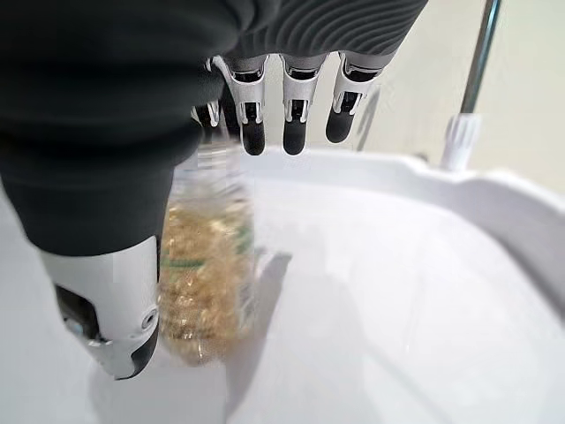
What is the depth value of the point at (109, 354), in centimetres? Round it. Roughly 7 centimetres
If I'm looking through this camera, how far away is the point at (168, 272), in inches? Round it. Roughly 4 inches
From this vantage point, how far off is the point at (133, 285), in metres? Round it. Roughly 0.06 metres
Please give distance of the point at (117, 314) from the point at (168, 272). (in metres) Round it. Roughly 0.05 metres
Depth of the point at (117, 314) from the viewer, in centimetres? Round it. Roughly 6 centimetres
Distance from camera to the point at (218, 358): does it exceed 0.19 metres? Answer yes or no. No
